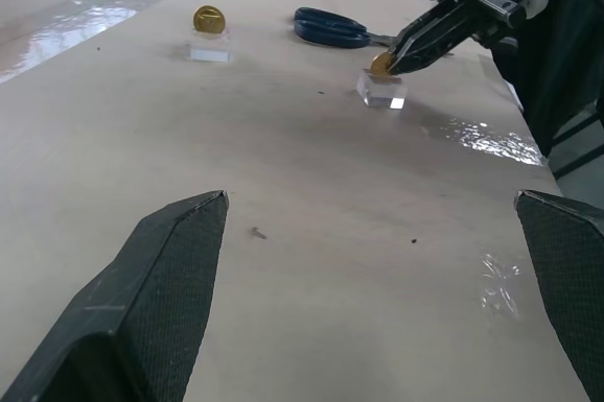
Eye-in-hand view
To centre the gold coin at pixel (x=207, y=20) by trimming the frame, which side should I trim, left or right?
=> Right
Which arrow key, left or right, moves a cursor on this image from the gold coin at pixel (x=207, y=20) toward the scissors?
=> Right
